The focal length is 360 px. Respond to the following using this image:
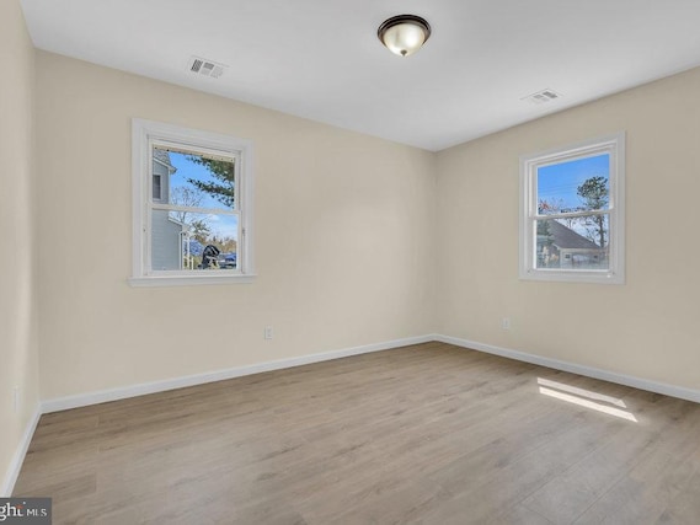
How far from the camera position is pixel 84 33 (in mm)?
2622

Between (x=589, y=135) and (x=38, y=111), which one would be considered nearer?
(x=38, y=111)

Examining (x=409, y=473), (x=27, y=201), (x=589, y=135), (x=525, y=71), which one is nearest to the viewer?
(x=409, y=473)

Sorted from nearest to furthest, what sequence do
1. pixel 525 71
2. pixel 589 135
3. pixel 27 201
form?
pixel 27 201 → pixel 525 71 → pixel 589 135

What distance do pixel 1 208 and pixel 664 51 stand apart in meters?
4.34

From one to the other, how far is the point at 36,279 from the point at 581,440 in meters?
3.93

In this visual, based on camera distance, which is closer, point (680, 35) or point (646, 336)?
point (680, 35)

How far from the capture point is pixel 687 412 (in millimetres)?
2676

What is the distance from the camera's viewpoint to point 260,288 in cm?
380

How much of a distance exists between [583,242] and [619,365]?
4.04 ft

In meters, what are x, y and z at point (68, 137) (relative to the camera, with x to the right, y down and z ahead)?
(-2.19, -0.98, 2.91)

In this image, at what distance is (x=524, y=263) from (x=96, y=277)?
4250 mm

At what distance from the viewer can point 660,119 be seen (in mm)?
3073

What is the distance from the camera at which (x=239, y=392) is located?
322 centimetres

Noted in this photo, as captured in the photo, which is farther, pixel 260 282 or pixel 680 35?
pixel 260 282

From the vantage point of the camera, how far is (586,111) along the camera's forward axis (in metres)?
3.58

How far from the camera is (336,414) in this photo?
2.75m

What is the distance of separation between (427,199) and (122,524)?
4654 millimetres

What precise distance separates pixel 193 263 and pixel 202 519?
233 cm

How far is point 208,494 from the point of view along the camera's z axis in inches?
72.1

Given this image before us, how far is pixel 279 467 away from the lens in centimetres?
206

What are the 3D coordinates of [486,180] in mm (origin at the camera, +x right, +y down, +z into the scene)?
(1742, -1047, 4583)

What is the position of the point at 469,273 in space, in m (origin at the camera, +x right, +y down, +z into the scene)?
(1.60, 0.15, 4.83)
